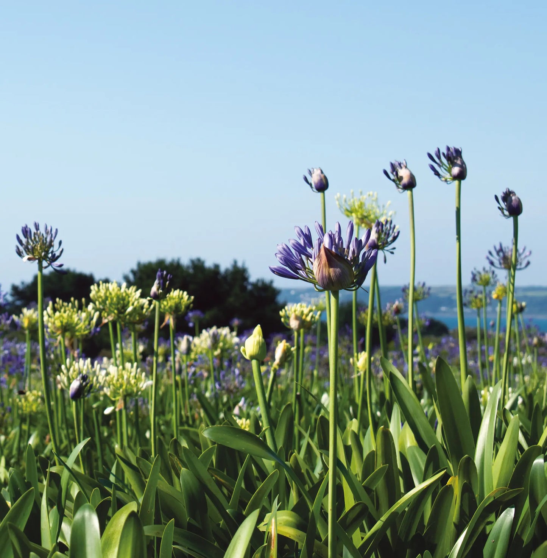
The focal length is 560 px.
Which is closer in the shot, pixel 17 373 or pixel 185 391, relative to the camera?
pixel 185 391

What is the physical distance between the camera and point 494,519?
1.93 metres

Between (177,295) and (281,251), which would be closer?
(281,251)

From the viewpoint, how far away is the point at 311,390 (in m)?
5.96

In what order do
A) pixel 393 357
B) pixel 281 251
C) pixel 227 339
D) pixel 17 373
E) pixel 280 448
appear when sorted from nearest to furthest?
pixel 281 251 → pixel 280 448 → pixel 227 339 → pixel 17 373 → pixel 393 357

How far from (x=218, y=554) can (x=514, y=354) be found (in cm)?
820

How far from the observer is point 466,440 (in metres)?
2.15

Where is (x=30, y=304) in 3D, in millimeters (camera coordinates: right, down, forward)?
(-3327, 355, 7727)

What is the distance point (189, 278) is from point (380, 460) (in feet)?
98.2

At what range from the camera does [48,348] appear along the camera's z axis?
18.1 ft

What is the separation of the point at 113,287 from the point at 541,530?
100 inches

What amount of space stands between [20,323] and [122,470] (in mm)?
2781

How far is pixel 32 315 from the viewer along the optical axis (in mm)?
4922

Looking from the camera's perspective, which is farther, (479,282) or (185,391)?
(479,282)

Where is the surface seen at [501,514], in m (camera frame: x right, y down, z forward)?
(0.70, 0.72, 1.74)

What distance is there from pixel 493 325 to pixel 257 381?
7.10 metres

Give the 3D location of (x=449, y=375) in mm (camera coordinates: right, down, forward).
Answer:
(637, 351, 2047)

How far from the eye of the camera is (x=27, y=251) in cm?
272

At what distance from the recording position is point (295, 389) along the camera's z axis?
3.30 metres

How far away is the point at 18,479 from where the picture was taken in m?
2.22

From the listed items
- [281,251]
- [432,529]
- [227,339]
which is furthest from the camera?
[227,339]

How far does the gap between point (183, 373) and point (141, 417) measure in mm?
614

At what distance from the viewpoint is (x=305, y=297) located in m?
3.99
